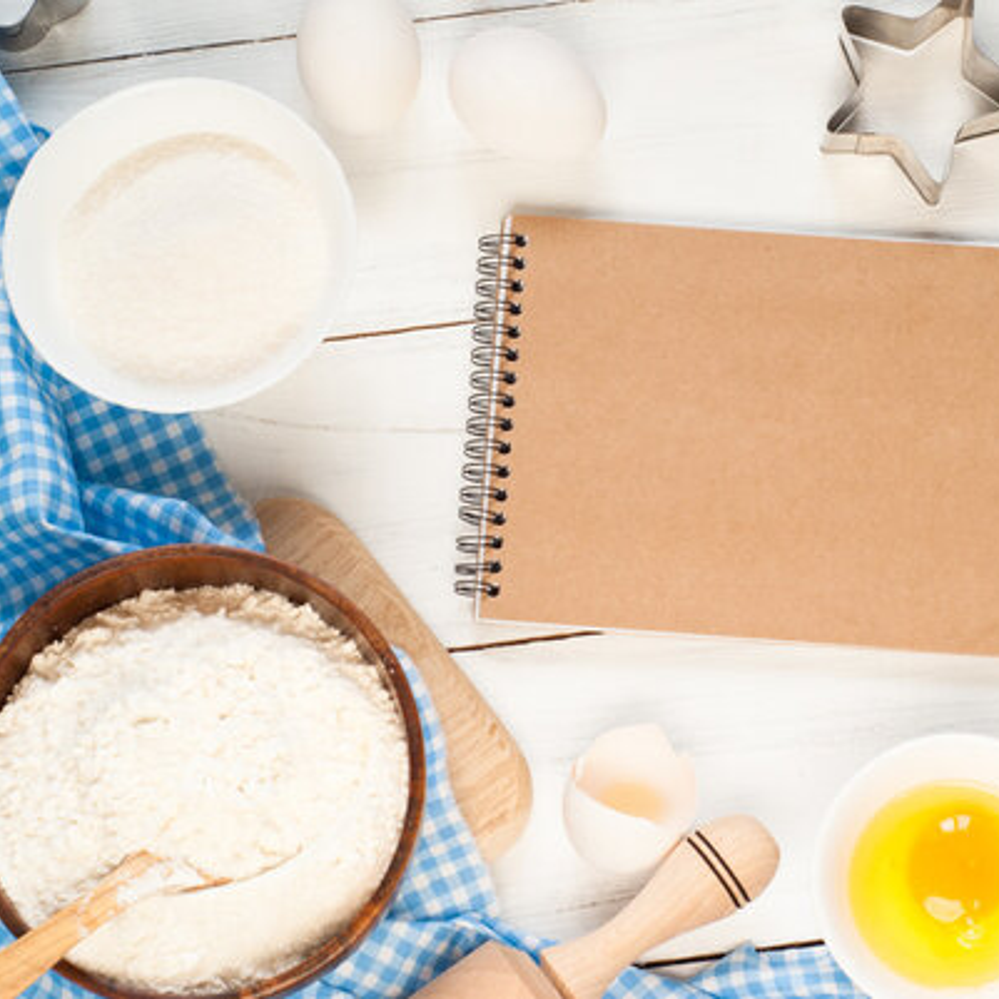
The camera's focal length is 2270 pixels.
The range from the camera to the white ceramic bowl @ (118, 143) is 75 centimeters.
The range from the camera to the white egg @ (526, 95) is 76 centimeters.
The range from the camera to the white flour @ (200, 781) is 68 centimeters.
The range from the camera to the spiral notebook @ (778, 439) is 80 centimeters.
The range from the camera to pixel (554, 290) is 80 centimeters.
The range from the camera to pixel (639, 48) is 81 centimeters.
